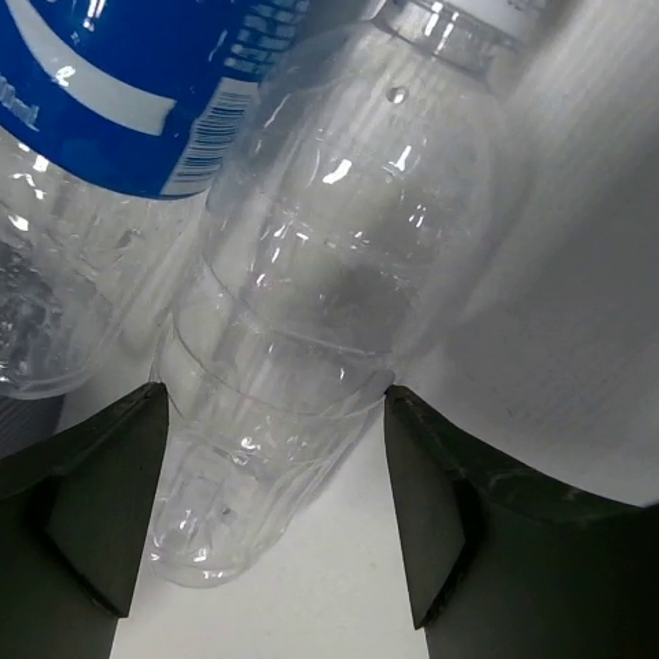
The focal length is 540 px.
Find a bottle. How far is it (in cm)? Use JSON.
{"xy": [352, 216], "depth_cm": 15.4}
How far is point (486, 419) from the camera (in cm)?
17.9
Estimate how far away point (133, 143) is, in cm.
11.8
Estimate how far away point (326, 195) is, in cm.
15.3
